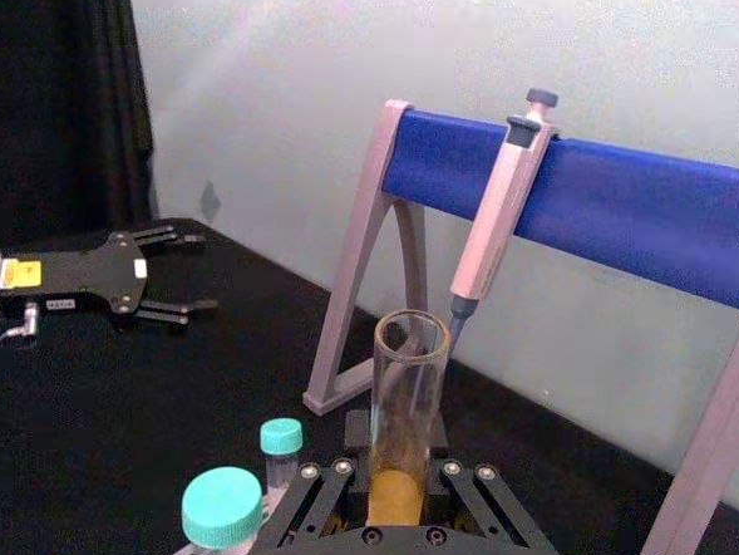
[request] Find the depth of the spot at pixel (x=612, y=402). Give it in inches.
[reply] 17.3 inches.
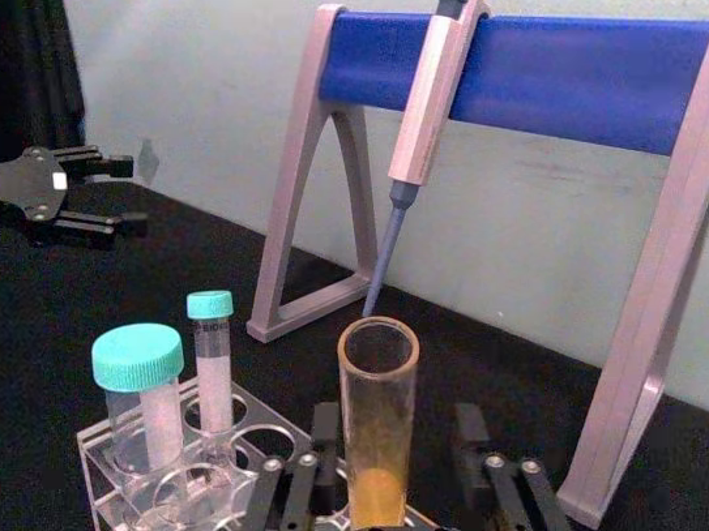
[request] Find the depth of the spot at pixel (x=12, y=363). Give it in inches.
[reply] 16.0 inches.
